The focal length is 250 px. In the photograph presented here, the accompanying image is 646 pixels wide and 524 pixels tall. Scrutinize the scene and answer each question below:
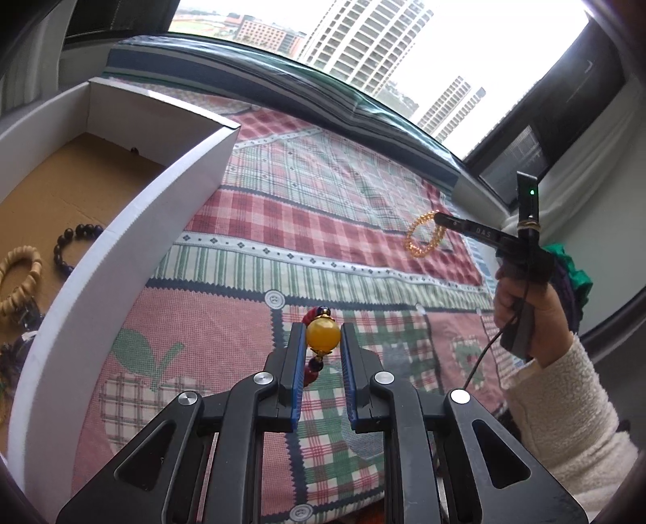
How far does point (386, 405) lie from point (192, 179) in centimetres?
22.5

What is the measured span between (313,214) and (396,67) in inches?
24.18

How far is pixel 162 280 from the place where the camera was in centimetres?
20.4

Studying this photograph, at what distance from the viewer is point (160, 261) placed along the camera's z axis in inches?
8.34

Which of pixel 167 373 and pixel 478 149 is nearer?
pixel 167 373

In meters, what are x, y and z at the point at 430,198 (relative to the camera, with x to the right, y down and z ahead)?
(0.325, -0.206, 0.672)

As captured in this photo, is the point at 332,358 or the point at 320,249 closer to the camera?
the point at 332,358

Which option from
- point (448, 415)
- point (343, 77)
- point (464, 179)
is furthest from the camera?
point (464, 179)

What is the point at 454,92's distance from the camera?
2.049 feet

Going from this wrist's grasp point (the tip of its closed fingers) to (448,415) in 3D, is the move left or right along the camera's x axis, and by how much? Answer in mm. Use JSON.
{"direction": "right", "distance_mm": 38}

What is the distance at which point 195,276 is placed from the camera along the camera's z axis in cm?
22.3

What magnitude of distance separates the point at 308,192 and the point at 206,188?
0.18 metres

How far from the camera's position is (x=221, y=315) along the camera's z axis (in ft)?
0.71

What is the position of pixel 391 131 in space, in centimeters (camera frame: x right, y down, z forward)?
(19.7, -38.1, 60.4)

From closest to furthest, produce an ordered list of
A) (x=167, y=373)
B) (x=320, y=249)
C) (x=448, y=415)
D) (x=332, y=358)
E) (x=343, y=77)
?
(x=448, y=415) → (x=167, y=373) → (x=332, y=358) → (x=320, y=249) → (x=343, y=77)

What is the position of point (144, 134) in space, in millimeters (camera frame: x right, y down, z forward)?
(-235, -177, 234)

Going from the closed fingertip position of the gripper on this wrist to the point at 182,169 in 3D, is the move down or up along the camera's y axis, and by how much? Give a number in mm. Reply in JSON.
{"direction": "up", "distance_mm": 113}

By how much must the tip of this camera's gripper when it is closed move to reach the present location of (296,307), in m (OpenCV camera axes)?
(-0.026, 0.009, 0.135)

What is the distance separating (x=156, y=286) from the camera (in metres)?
0.20

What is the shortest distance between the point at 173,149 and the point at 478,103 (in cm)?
101.0

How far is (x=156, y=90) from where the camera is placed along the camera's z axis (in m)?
0.35

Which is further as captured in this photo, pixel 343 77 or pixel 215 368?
pixel 343 77

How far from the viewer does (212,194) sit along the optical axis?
11.35 inches

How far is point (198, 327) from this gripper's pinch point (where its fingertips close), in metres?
0.13

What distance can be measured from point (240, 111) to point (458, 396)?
57.6cm

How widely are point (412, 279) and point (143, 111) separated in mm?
483

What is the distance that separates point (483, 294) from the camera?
1.763ft
